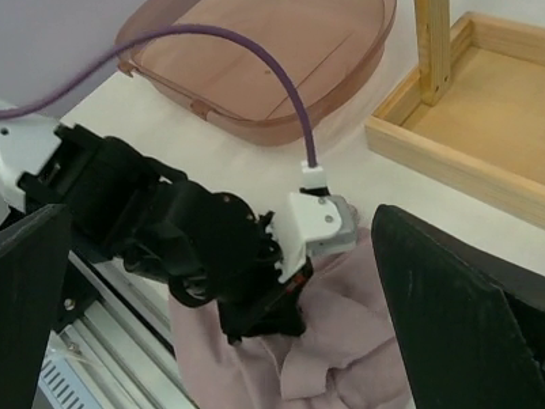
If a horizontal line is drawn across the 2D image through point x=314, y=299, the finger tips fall above it.
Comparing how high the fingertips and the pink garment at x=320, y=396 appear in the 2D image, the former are higher.
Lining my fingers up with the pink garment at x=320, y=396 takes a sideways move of 0.087 m right.
